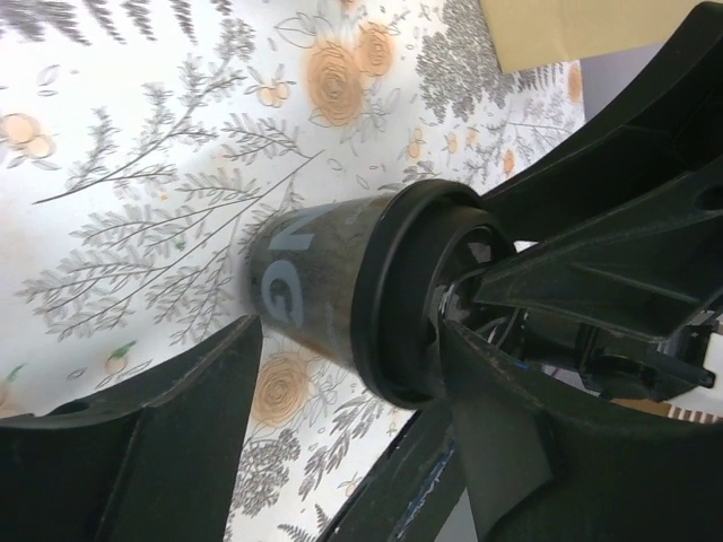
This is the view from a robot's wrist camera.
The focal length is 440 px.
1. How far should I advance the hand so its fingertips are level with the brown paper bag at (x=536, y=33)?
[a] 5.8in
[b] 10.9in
b
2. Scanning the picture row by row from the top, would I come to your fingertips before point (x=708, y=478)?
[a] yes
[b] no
a
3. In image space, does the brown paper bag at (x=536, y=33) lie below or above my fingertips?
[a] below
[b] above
b
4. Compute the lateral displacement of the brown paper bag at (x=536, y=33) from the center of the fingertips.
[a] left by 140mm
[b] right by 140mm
b
